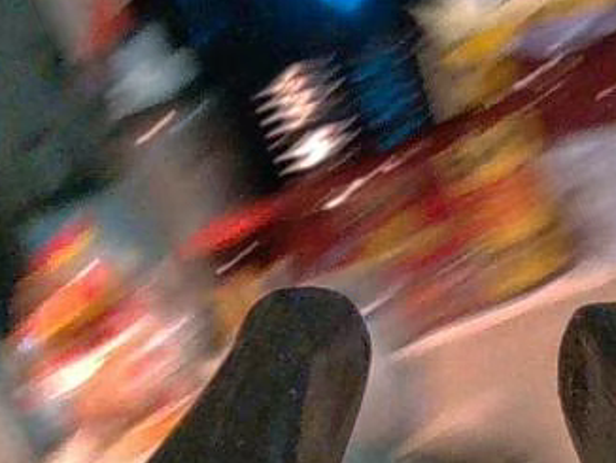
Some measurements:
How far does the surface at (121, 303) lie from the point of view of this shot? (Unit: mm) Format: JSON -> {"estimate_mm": 545}
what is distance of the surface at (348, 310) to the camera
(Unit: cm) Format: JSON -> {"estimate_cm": 9.5}
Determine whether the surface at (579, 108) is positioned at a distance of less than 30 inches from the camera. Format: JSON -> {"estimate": true}
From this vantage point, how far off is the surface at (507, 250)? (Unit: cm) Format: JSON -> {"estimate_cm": 52.8}
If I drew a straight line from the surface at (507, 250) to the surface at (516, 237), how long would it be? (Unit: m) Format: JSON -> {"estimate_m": 0.011}
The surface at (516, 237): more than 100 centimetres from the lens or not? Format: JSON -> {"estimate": false}
